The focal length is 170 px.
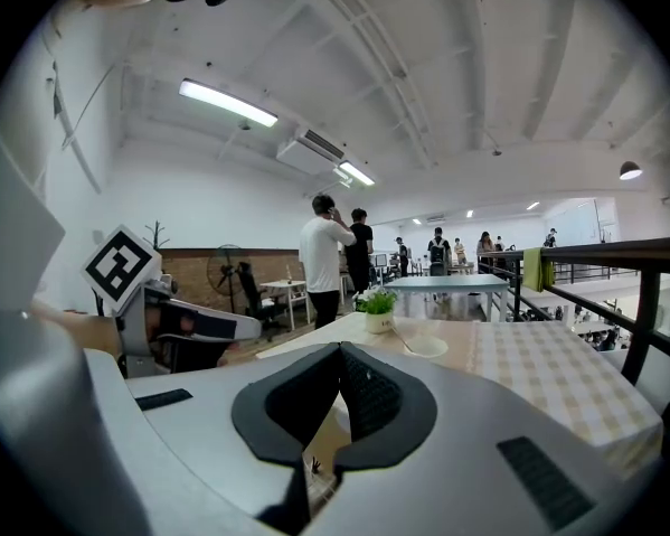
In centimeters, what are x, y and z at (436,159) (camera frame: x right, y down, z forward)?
(211.4, -224.2, 279.8)

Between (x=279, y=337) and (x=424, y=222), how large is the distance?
4.55 m

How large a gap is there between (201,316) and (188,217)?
262.1 centimetres

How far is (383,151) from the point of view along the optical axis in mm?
2662

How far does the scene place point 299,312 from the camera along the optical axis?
2.83m

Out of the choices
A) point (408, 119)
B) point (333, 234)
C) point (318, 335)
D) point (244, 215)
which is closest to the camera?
point (318, 335)

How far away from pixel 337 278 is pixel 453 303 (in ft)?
7.51

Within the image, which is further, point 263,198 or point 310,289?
point 263,198

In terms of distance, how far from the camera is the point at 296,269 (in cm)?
320.1

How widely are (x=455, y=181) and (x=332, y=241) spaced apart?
10.768 ft

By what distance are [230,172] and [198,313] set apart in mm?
2996

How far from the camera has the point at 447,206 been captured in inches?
116.44

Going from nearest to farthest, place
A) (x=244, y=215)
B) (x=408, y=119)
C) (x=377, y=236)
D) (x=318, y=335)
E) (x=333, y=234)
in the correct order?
(x=318, y=335)
(x=333, y=234)
(x=408, y=119)
(x=244, y=215)
(x=377, y=236)

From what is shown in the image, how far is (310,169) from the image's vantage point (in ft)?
7.58

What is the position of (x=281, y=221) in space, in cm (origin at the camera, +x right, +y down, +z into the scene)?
(-98.4, -85.8, 293.8)

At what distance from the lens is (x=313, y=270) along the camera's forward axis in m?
1.19

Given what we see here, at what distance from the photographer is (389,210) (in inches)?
147.72

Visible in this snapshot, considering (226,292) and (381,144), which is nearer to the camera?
(226,292)

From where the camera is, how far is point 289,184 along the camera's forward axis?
3.04 m

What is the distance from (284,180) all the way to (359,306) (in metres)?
3.18

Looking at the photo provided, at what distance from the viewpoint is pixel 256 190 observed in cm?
254.7

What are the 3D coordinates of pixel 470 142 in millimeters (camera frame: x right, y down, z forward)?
(2485, -2281, 2124)
